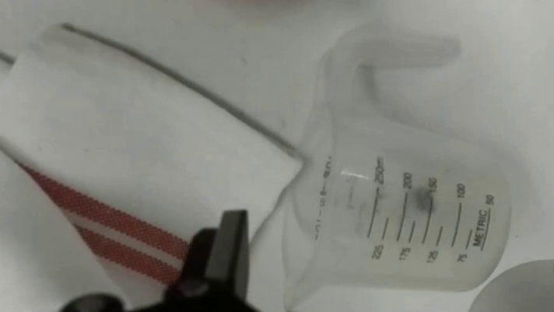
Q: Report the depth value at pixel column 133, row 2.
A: Depth: 27.2 centimetres.
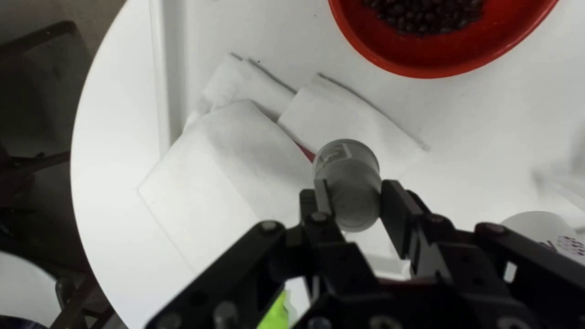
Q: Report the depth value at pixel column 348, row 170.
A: Depth: 16.3 centimetres.
